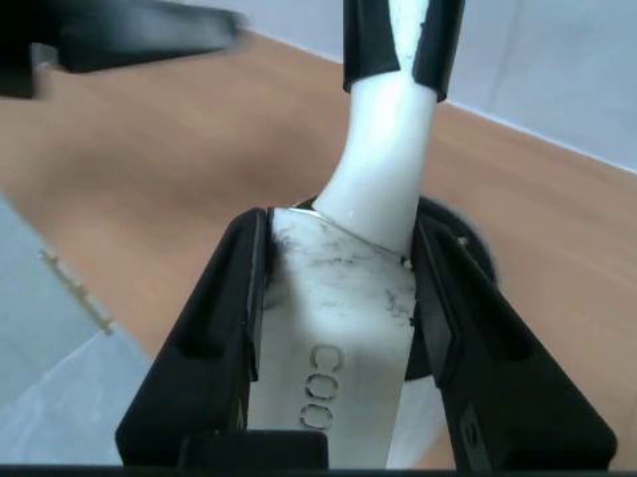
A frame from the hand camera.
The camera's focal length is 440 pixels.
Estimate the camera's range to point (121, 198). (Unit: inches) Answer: 25.5 in
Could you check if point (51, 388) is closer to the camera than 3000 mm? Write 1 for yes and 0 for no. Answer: 1
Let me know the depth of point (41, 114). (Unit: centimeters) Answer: 85.3 cm
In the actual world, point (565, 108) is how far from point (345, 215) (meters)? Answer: 0.592 m
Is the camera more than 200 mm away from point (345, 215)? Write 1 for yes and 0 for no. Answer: 0
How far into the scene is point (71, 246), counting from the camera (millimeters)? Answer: 582 mm
